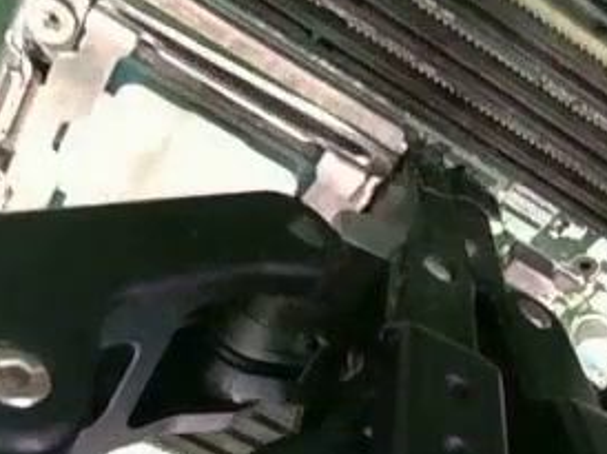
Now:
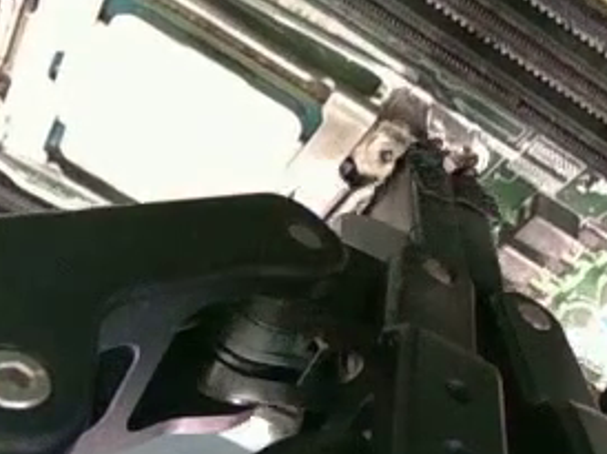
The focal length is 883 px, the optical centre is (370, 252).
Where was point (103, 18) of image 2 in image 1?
[109, 90]
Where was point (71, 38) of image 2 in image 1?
[77, 109]
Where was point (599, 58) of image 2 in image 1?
[567, 111]
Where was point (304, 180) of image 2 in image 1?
hidden
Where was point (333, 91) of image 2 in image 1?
[325, 151]
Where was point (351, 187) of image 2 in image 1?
hidden
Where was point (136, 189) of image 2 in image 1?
hidden
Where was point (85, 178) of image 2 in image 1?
hidden
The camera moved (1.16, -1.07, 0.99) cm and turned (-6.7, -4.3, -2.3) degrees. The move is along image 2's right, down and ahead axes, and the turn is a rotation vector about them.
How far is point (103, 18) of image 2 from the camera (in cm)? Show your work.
In image 1: (109, 90)
Lens distortion: small
Corrected for the turn = (109, 90) rotated by (6.7, 4.3, 2.3) degrees = (182, -25)
Shift in x = 182 - 103 = 79 px
Pixels from centre = 182 - 370 = -188 px
Depth = (focal length × move right - pixels from centre × move ahead) / shift = (883 × 1.16 - (-188) × 0.99) / 79 = (1024.28 - (-186.12)) / 79 = 1210.4 / 79 = 15.3 cm
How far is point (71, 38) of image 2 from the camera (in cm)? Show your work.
In image 1: (77, 109)
Lens distortion: small
Corrected for the turn = (77, 109) rotated by (6.7, 4.3, 2.3) degrees = (150, -6)
Shift in x = 150 - 71 = 79 px
Pixels from centre = 150 - 370 = -220 px
Depth = (focal length × move right - pixels from centre × move ahead) / shift = (883 × 1.16 - (-220) × 0.99) / 79 = (1024.28 - (-217.8)) / 79 = 1242.08 / 79 = 15.7 cm
